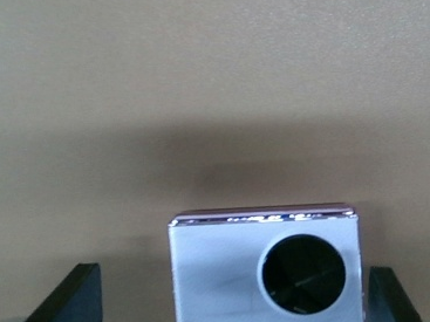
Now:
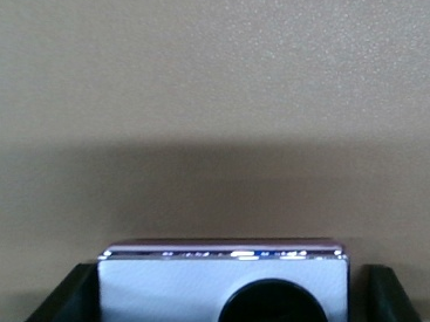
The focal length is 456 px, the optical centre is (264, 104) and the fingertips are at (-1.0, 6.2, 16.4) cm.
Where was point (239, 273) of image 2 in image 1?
[276, 232]
